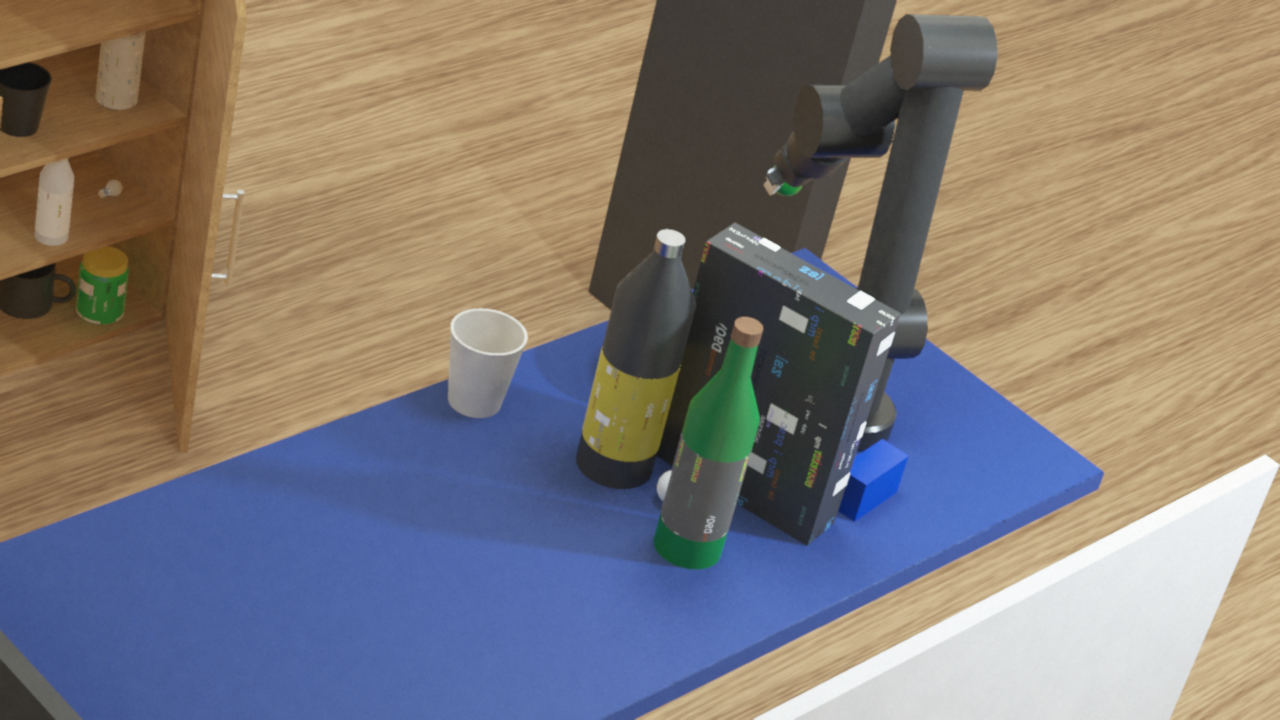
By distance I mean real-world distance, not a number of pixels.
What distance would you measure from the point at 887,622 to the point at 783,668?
0.749ft

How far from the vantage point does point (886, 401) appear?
324.2 centimetres

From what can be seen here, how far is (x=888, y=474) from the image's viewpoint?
310.8 cm

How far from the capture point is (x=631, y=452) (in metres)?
3.032

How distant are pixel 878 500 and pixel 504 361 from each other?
455 mm

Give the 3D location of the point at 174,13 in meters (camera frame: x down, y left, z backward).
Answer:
(-0.532, 0.715, -4.226)

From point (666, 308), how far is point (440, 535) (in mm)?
342

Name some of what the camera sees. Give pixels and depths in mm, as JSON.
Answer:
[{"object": "box", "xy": [790, 374], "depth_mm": 2964}, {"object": "bottle", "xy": [638, 369], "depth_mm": 2965}]

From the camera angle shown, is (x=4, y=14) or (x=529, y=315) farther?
(x=529, y=315)

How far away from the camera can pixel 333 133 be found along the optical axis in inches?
203.68

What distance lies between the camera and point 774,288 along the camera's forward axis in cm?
293.0

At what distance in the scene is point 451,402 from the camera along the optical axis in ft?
10.231

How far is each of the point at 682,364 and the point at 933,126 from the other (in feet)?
1.246

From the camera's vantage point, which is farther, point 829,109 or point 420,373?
point 420,373

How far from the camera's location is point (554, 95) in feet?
17.888

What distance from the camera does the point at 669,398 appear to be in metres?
3.016

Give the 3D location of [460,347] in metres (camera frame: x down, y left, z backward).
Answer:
(-0.014, 0.199, -3.056)

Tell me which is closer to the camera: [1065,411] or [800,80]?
[800,80]
